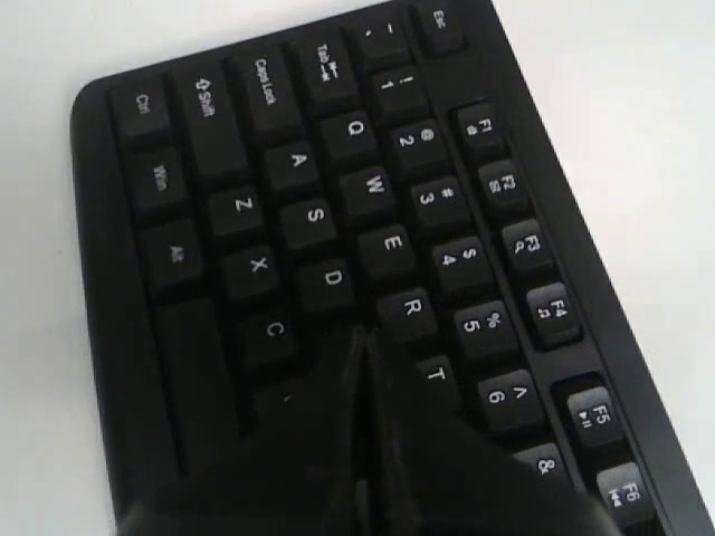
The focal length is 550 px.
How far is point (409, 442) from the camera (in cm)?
7.2
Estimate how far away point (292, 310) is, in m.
0.151
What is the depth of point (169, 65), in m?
0.173
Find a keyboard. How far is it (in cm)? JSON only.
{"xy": [282, 187], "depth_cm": 15.9}
